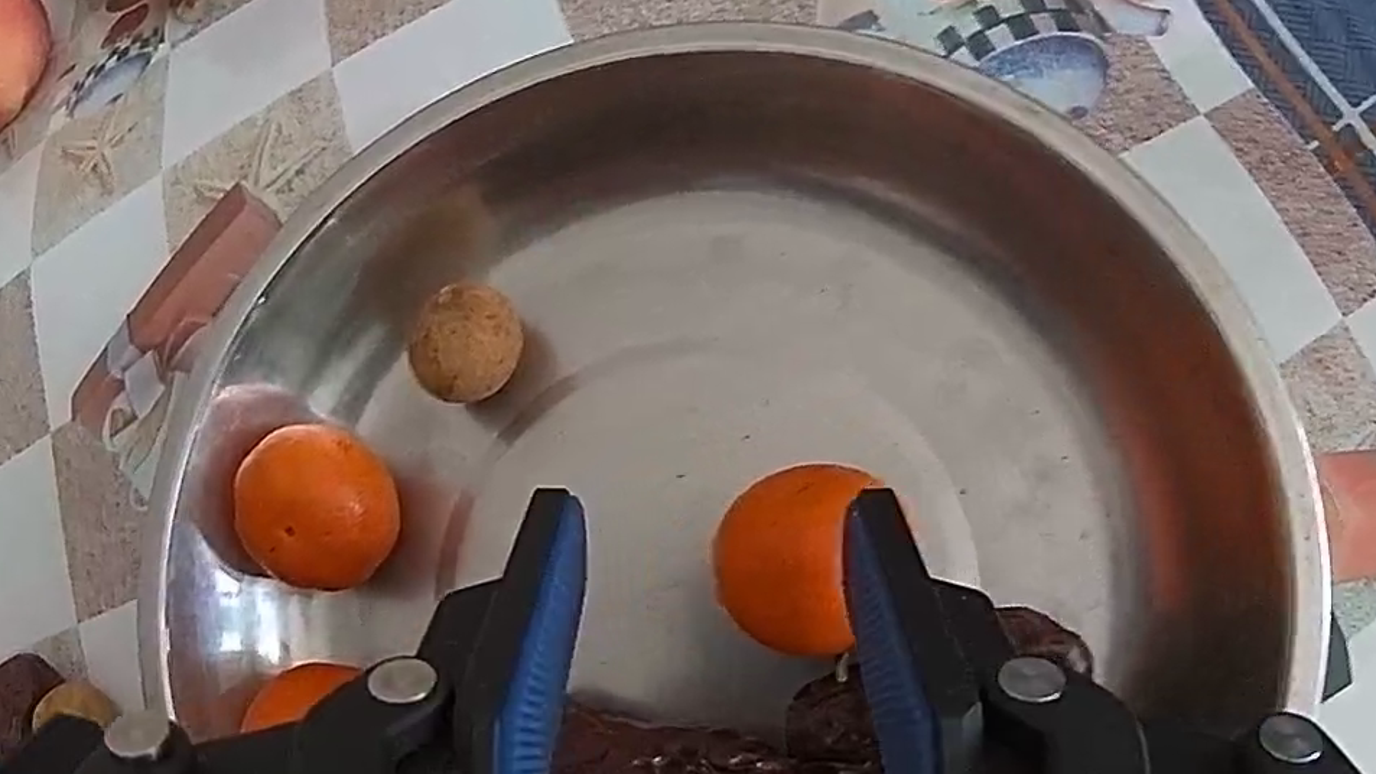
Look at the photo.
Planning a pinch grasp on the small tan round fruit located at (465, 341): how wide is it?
0.9 in
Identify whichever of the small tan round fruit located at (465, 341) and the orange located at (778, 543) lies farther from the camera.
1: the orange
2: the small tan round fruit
2: the small tan round fruit
